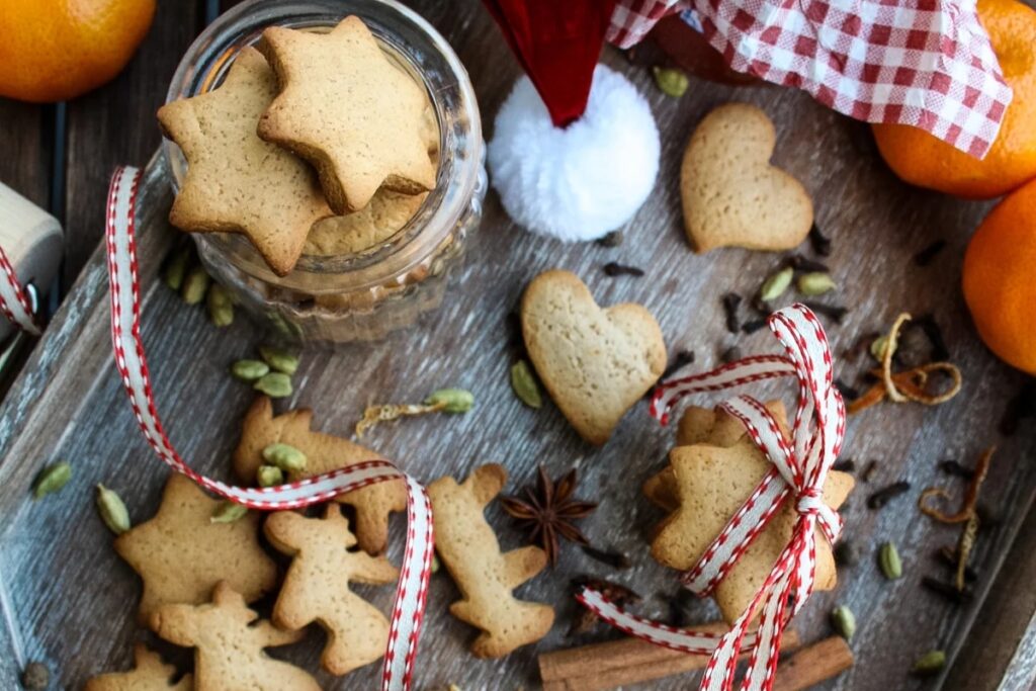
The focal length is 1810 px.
How far from the camera would you say the white pompom is (cm)? Round it. Just the number.
55
Is the gap between the camera and the gingerbread man cookie at (x=486, y=566) smaller than 80 cm?
Yes
At what distance from the camera does the surface at (x=777, y=39) appear (cm)? Round it. Just the number.
52
Straight-line distance, the brown baked cookie at (x=242, y=168) to the heart-shaped cookie at (x=590, y=351) (cm)? Round it. Just the number.
14
Camera-to-star anise pod at (x=550, y=512) range (cm)? Round it. Just the number.
56
Tell me which of the heart-shaped cookie at (x=590, y=351) and the brown baked cookie at (x=242, y=168) is more distant from the lens.
heart-shaped cookie
How far into the scene is the surface at (x=132, y=556), counting from the camera (cm)? Round it. Just the number.
55
